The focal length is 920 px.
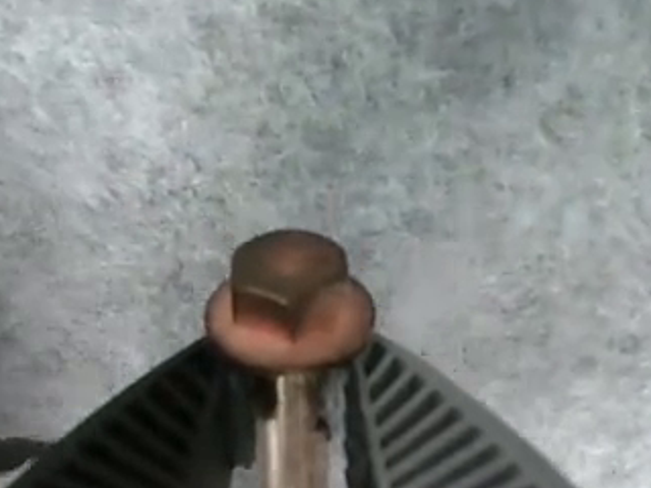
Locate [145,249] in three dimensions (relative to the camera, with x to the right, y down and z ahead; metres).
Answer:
(-0.034, 0.001, 0.173)

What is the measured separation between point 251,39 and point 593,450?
0.12m

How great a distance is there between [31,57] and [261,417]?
0.226ft

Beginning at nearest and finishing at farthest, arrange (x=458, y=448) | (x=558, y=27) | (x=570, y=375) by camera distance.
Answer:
(x=458, y=448)
(x=558, y=27)
(x=570, y=375)

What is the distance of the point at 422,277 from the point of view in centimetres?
17.1

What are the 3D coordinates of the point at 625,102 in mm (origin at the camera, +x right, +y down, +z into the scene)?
(46, -22, 142)

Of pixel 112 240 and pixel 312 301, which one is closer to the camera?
pixel 312 301

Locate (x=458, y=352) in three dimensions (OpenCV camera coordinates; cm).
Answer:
(2.7, 2.2, 18.5)

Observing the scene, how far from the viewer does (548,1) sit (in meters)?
0.13

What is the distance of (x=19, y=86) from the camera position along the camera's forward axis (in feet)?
0.49

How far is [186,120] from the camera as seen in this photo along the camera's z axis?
15.1cm

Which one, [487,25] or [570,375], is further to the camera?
[570,375]

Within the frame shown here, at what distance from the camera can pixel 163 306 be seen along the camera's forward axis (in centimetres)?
18.3

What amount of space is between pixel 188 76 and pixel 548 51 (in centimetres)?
5.6

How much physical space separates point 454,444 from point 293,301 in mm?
27

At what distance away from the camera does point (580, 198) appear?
0.15 metres

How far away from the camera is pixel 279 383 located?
119 mm

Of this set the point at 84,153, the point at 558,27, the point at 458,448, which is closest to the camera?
the point at 458,448

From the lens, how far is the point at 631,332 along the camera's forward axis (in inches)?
6.96

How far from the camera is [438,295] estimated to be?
174mm

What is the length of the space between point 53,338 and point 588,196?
0.11m

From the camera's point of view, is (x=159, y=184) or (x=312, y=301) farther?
(x=159, y=184)

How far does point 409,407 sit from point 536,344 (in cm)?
7.9
